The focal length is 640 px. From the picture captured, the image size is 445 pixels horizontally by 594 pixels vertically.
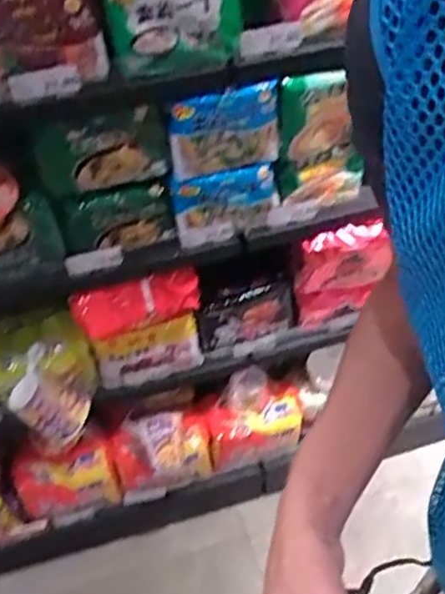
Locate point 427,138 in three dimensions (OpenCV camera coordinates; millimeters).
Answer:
(98, -74, 311)

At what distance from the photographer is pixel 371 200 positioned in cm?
114.6

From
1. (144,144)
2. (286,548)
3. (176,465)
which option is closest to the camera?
(286,548)

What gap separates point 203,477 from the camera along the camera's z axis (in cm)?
144.4

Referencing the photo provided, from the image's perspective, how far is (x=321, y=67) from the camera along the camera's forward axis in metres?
0.938

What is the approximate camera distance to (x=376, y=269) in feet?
4.044

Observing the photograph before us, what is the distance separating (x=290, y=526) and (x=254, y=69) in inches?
27.04

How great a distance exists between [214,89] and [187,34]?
3.05 inches

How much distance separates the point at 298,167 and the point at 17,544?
3.437ft

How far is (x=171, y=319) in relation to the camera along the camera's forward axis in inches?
47.15

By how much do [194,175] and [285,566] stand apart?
0.709m

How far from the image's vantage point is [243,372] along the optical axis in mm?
1387

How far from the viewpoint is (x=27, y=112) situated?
861mm

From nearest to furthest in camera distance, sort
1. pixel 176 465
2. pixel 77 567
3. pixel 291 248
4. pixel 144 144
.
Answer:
1. pixel 144 144
2. pixel 291 248
3. pixel 176 465
4. pixel 77 567

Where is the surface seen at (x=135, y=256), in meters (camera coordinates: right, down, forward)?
(-0.145, -0.066, 1.078)

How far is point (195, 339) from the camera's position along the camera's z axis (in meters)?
1.243

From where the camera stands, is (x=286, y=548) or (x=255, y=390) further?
(x=255, y=390)

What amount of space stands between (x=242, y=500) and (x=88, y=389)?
0.562 m

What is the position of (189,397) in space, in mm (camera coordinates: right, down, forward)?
(-79, 239, 1496)

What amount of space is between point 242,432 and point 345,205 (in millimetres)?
540

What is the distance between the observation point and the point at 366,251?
3.815 ft

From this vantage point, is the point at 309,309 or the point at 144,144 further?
the point at 309,309

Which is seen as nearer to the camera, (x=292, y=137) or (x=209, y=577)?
(x=292, y=137)
